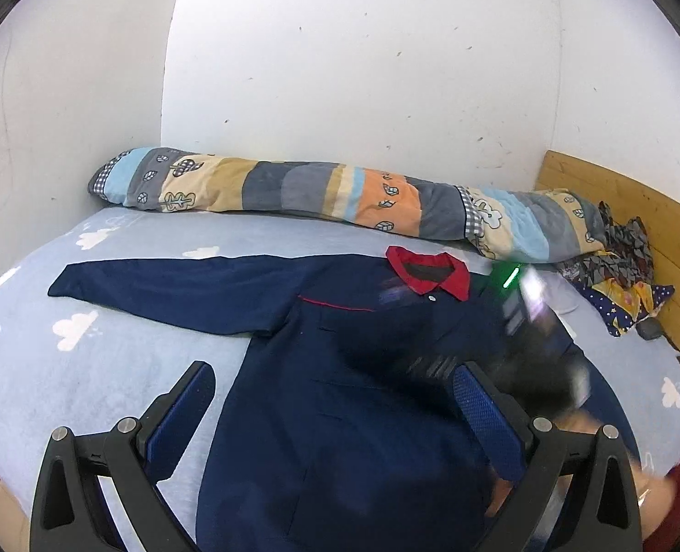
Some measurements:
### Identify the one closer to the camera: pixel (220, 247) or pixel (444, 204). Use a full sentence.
Between pixel (220, 247) and pixel (444, 204), the one more in the foreground is pixel (220, 247).

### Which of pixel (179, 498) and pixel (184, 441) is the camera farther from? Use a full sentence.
When pixel (179, 498) and pixel (184, 441) are compared by camera distance, the farther is pixel (179, 498).

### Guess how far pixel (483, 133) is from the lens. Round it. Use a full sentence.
The distance between the lens and pixel (483, 133) is 106 cm.

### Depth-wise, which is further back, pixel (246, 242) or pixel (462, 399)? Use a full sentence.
Ranking pixel (246, 242) and pixel (462, 399) by depth, the farther comes out as pixel (246, 242).

